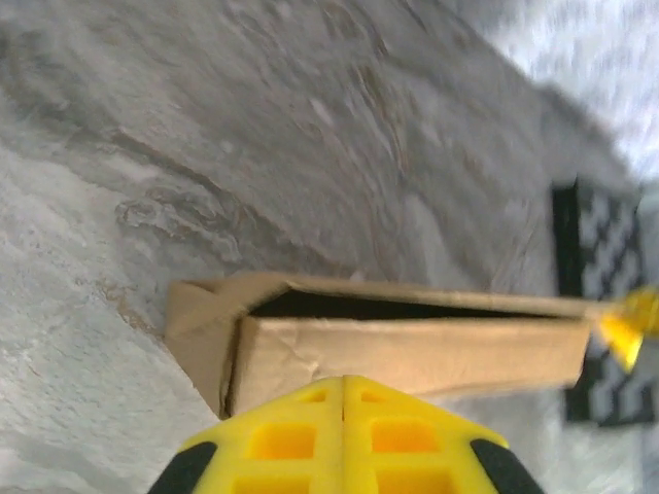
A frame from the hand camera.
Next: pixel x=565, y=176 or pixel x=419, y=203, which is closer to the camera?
pixel x=419, y=203
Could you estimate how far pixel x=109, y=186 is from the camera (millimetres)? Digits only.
307
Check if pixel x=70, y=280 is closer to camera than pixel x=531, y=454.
yes
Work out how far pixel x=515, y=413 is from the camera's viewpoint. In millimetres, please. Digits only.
503
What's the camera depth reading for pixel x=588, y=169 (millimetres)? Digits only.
703
